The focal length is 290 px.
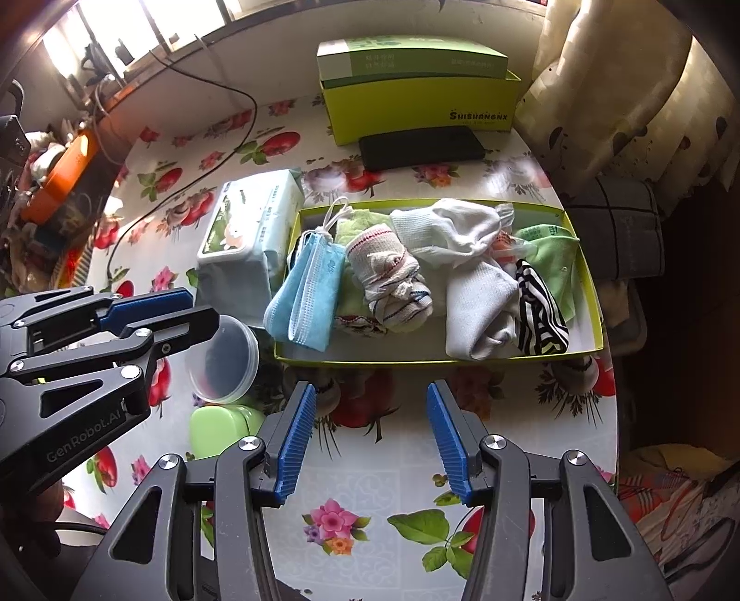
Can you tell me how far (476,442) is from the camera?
0.259ft

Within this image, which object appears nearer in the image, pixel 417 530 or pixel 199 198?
pixel 417 530

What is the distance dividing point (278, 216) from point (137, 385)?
0.696 ft

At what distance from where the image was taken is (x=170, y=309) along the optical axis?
0.134 meters

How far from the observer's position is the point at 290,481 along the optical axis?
74 millimetres

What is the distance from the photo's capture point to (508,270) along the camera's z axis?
0.734 feet

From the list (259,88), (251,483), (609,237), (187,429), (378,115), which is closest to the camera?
(251,483)

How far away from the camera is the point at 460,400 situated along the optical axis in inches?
8.74

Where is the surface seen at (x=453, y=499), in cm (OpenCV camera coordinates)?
(6.9, 15.4, 19.2)

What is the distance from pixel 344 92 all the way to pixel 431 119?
12.9cm

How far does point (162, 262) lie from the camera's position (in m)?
0.327

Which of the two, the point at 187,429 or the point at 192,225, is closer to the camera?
the point at 187,429

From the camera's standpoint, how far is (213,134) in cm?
44.3

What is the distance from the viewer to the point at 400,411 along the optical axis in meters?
0.226

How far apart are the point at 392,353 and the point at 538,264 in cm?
15.7

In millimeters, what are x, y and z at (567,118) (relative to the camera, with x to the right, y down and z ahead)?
(297, -294, 271)

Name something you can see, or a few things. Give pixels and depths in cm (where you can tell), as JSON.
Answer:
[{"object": "blue face mask", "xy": [305, 296], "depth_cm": 19.7}, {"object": "shallow green-rimmed box", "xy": [597, 324], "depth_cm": 19.5}, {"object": "black-and-white striped sock", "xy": [539, 310], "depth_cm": 20.7}, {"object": "rolled striped sock", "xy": [393, 273], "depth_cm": 19.6}, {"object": "clear round tub", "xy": [222, 358]}]

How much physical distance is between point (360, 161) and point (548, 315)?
293 mm
